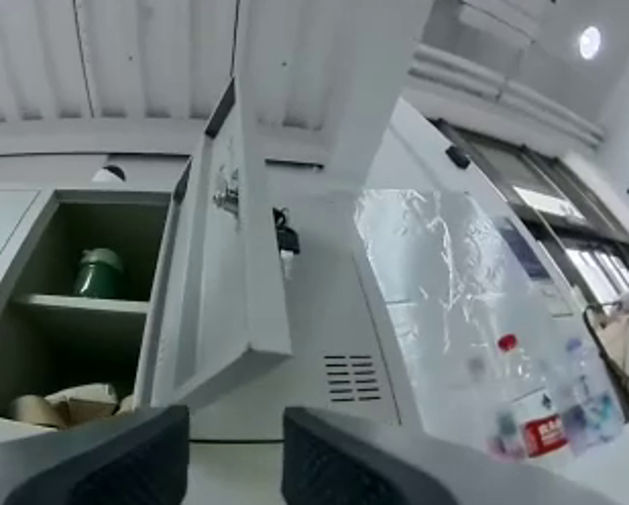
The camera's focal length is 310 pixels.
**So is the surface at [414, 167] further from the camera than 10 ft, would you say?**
no

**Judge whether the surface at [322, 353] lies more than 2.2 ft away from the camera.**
no

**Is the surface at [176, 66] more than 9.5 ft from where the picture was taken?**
no

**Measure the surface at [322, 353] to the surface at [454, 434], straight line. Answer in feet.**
About 0.8 ft.

